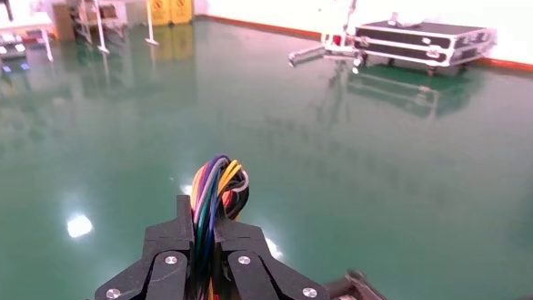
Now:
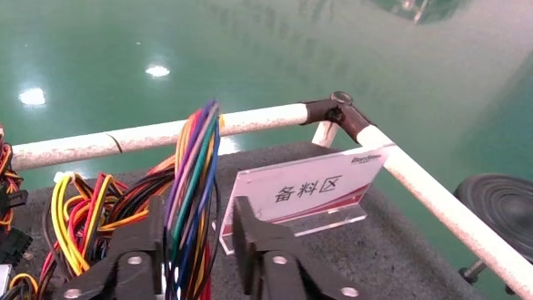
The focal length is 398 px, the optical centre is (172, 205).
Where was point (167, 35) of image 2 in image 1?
[197, 157]
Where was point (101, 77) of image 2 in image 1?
[140, 204]
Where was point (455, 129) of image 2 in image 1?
[495, 220]
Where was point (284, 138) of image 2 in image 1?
[319, 248]
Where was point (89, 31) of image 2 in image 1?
[127, 162]
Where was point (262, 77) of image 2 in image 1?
[290, 187]
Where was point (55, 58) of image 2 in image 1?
[98, 191]
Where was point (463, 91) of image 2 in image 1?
[495, 179]
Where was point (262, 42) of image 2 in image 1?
[285, 154]
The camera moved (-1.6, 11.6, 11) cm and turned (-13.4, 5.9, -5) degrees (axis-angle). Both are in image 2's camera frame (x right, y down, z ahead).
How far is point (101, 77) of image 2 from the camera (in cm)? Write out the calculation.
In image 1: (140, 204)
Lens distortion: small
Without the rotation = (140, 204) rotated by (13.4, -5.9, 5) degrees = (101, 104)
Parallax in y = 104 - 77 = 27 px
Pixels from centre = 104 - 205 = -101 px
Depth = (focal length * move down - pixels from centre * move ahead) / parallax = (398 * 11.6 - (-101) * 11) / 27 = (4616.8 - (-1111)) / 27 = 5727.8 / 27 = 212.1 cm
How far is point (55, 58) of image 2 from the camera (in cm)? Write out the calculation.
In image 1: (98, 191)
Lens distortion: small
Without the rotation = (98, 191) rotated by (13.4, -5.9, 5) degrees = (57, 85)
Parallax in y = 85 - 58 = 27 px
Pixels from centre = 85 - 205 = -120 px
Depth = (focal length * move down - pixels from centre * move ahead) / parallax = (398 * 11.6 - (-120) * 11) / 27 = (4616.8 - (-1320)) / 27 = 5936.8 / 27 = 219.9 cm
